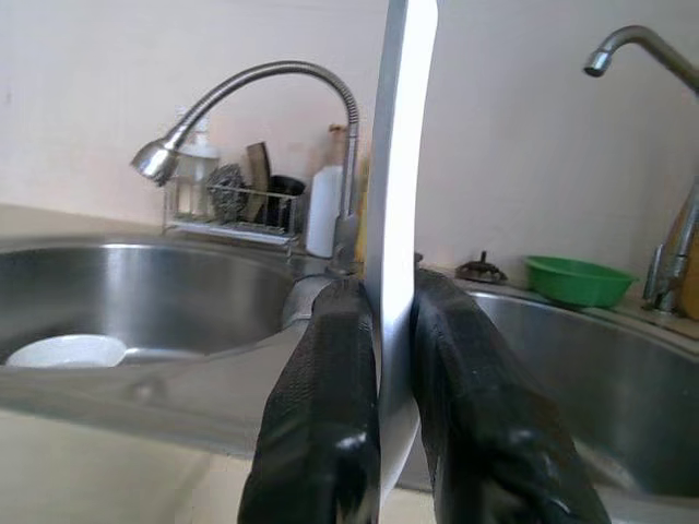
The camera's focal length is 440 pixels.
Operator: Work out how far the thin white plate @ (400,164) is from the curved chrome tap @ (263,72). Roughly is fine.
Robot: approximately 47 cm
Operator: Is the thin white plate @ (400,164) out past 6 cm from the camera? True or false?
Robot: true
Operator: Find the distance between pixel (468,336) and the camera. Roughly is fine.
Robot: approximately 7 cm
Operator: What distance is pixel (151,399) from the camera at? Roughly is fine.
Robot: approximately 26 cm
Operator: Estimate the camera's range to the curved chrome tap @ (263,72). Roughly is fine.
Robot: approximately 50 cm
